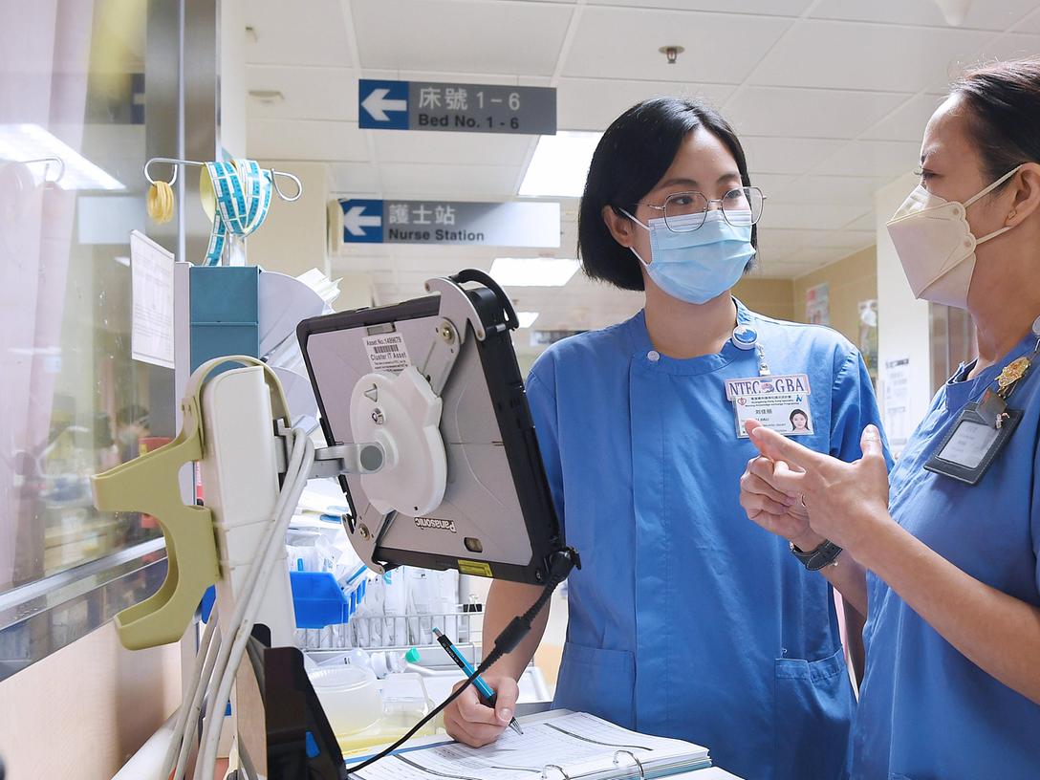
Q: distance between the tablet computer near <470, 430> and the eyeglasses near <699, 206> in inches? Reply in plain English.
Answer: I get 23.1 in.
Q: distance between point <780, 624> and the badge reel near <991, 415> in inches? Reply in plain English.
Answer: I get 13.9 in.
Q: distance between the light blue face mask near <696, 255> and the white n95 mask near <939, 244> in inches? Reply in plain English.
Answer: I get 11.8 in.
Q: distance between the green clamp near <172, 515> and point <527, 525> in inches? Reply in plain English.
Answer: I get 9.2 in.
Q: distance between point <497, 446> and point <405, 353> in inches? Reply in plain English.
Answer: I get 3.8 in.
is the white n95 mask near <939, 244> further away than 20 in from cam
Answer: Yes
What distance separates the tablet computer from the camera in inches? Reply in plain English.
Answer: The tablet computer sits about 36.4 in away.
